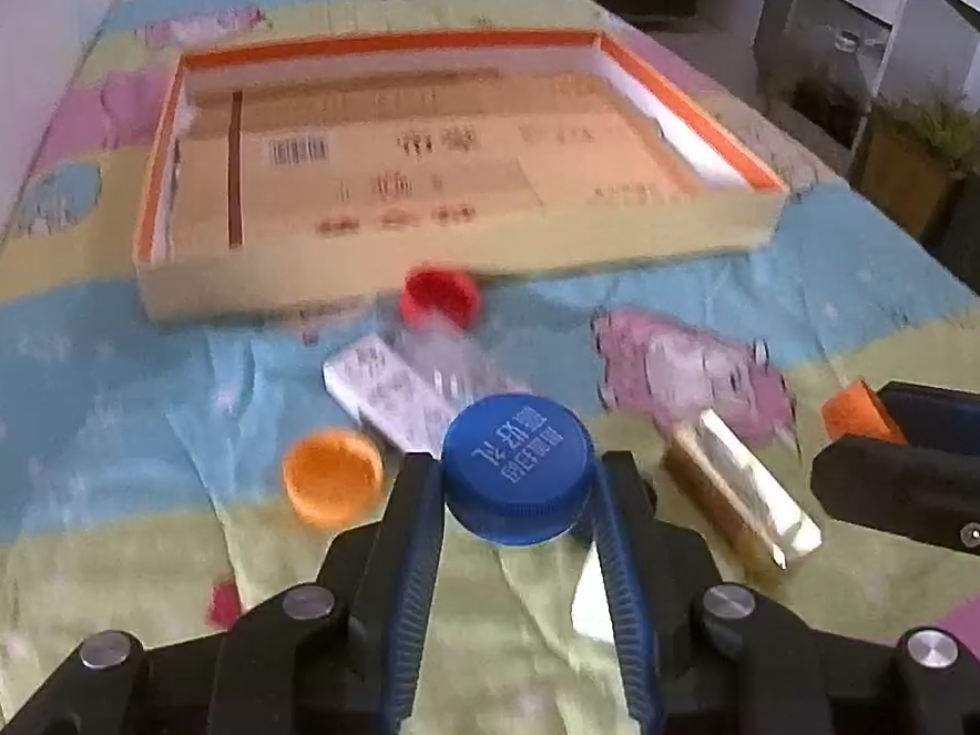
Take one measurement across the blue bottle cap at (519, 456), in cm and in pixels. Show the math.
Physical size ≈ 3.0 cm
Endpoints: (519, 394), (519, 547)
Size in pixels = 547 − 394 = 153 px
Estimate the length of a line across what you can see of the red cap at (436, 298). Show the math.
Physical size ≈ 3.3 cm
Endpoints: (400, 295), (483, 302)
Size in pixels = √((483 − 400)² + (302 − 295)²) = 83 px
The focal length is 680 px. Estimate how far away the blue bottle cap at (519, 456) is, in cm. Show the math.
Depth = focal length × physical size ÷ size in pixels = 680 × 3.0 ÷ 153 = 13.3 cm
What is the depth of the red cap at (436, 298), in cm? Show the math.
Depth = focal length × physical size ÷ size in pixels = 680 × 3.3 ÷ 83 = 27.0 cm
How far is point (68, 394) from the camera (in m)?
0.212
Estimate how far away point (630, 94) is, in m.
0.445
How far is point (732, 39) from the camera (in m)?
2.329
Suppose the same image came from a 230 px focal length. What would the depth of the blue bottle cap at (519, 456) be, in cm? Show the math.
Depth = focal length × physical size ÷ size in pixels = 230 × 3.0 ÷ 153 = 4.5 cm
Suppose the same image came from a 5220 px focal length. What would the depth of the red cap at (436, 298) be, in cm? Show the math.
Depth = focal length × physical size ÷ size in pixels = 5220 × 3.3 ÷ 83 = 207.5 cm
